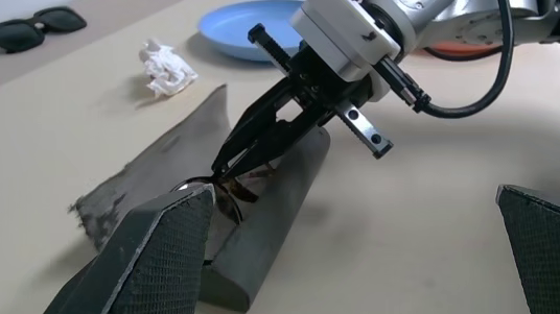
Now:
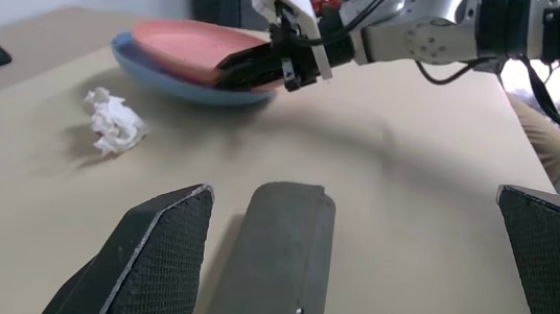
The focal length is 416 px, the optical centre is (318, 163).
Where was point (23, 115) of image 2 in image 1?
[94, 68]
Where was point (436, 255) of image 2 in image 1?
[448, 177]
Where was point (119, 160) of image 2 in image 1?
[171, 101]
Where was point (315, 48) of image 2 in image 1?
moved
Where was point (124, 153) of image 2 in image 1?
[175, 95]
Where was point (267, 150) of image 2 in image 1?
hidden
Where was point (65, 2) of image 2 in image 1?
out of view
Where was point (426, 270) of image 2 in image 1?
[436, 189]
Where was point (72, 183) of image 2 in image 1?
[131, 119]
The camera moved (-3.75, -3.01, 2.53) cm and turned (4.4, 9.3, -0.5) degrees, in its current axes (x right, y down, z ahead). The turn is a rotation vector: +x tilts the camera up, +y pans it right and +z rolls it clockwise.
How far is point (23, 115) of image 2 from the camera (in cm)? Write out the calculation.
Match in image 1: (94, 68)
Lens distortion: too large to triangulate
Depth ≈ 41.0 cm
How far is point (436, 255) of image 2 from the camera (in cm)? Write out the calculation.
Match in image 1: (448, 177)
Lens distortion: small
With the camera's turn undone = (448, 177) rotated by (-4.4, -9.3, 0.5) degrees = (377, 209)
Parallax in x = 377 − 436 = -59 px
Pixels from centre = 377 − 318 = 59 px
Depth = (focal length × move right − pixels from centre × move ahead) / parallax = (416 × (-3.75) − 59 × 2.53) / (-59) = (-1560 − 149.27) / (-59) = -1709.27 / (-59) = 29.0 cm
